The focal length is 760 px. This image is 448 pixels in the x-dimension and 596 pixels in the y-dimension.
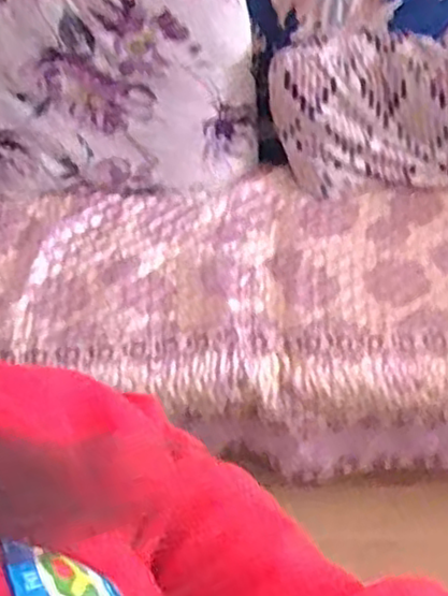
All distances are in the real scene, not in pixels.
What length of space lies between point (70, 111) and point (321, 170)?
1.732 ft

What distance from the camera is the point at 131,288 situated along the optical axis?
1.492 m

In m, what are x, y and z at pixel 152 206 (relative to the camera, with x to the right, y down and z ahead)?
(-0.151, -0.193, 1.609)

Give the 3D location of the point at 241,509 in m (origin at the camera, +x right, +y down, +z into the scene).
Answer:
(0.009, 0.107, 0.391)

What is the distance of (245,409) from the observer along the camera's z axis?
136.7 centimetres

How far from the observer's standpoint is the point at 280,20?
5.055 ft

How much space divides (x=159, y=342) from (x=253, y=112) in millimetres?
542

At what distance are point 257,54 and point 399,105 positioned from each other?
0.316 meters

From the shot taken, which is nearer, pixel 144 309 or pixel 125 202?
pixel 144 309

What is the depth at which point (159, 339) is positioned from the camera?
4.558 ft

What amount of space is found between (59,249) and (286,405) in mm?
554

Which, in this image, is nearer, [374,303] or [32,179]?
[374,303]

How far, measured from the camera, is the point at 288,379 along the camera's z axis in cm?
137.2

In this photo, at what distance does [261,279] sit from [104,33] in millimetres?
568

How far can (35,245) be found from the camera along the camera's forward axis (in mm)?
1535

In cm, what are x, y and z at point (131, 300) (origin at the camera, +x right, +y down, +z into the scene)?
(-17.7, 0.3, 147.7)

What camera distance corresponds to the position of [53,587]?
0.854ft

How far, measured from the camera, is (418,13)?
1560mm

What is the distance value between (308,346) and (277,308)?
0.352 feet

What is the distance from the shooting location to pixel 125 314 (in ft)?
4.699

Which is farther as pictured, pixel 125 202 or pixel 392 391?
pixel 125 202
